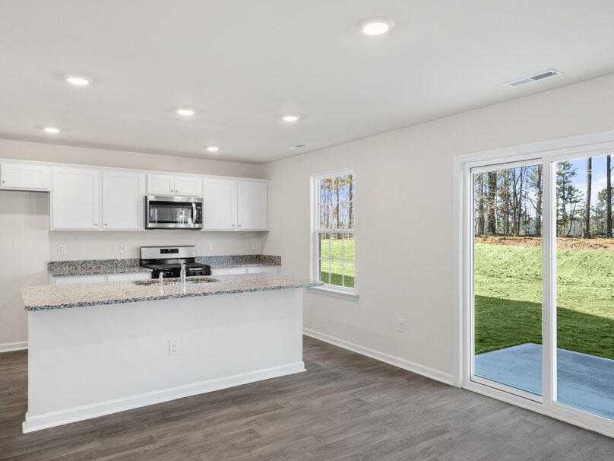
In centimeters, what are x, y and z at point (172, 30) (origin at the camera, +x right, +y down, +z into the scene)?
(-71, -106, 232)

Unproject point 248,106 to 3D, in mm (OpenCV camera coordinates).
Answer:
(-504, -1059, 3751)

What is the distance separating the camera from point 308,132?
475cm

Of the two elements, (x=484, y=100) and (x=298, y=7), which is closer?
(x=298, y=7)

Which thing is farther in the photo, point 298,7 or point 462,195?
point 462,195

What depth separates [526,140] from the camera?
348cm

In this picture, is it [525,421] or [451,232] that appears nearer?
[525,421]

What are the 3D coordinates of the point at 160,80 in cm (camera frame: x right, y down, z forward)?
(-103, -106, 308)

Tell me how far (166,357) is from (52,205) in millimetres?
2625

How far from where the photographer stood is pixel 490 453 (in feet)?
9.12

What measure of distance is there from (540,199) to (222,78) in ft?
8.56

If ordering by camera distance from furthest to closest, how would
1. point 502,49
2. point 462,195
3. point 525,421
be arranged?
point 462,195 → point 525,421 → point 502,49

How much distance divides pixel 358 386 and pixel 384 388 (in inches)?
9.2

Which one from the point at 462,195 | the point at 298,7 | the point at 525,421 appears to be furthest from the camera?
the point at 462,195

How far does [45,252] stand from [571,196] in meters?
5.45

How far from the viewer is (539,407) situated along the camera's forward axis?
341cm

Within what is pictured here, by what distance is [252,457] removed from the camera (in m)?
2.72

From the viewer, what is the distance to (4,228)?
16.3 feet

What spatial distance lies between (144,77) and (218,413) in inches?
99.2

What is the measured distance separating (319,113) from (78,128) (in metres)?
2.51

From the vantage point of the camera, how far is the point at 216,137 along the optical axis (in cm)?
495

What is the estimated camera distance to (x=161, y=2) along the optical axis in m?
2.04

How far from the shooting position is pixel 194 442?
9.50ft
